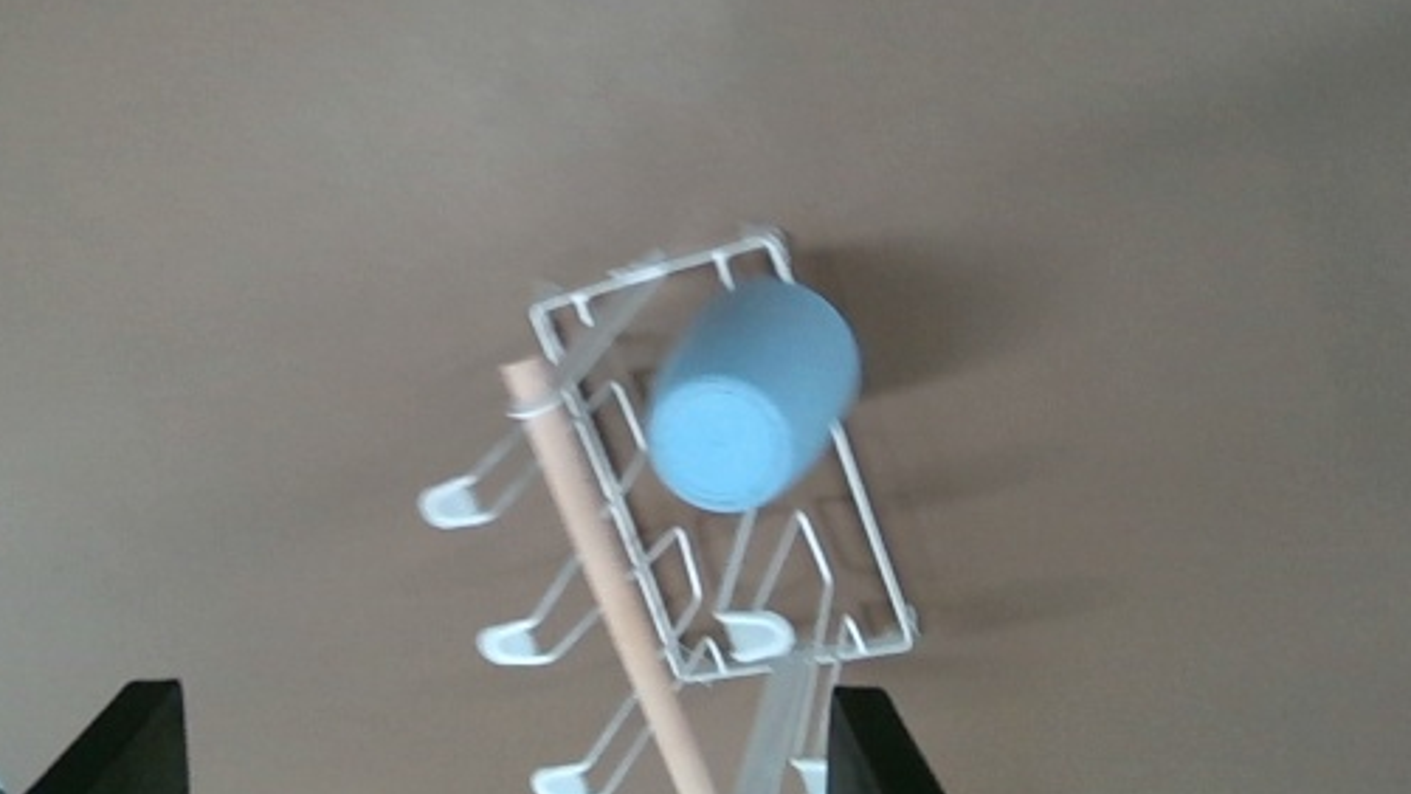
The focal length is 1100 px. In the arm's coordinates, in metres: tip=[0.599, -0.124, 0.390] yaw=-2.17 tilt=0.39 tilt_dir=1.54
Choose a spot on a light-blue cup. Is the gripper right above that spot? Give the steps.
Light-blue cup: at (750, 389)
Going straight down, the gripper lands at: (824, 235)
Gap right in the picture ≈ -0.004 m
Gap up in the picture ≈ -0.024 m
Picture right, in the arm's axes = (cos(yaw), sin(yaw)) = (cos(-2.17), sin(-2.17)) = (-0.564, -0.826)
Picture up, in the arm's axes = (-sin(yaw), cos(yaw)) = (0.826, -0.564)
Move = gap right * picture right + gap up * picture up = -0.004 * (-0.564, -0.826) + (-0.024) * (0.826, -0.564) = (-0.018, 0.017) m
New position = tip + move = (0.599, -0.124) + (-0.018, 0.017) = (0.581, -0.107) m
Distance to move = sqrt((-0.018)^2 + 0.017^2) = 0.025 m
Lined up (within 0.02 m)? 0.025 >= 0.02, so no
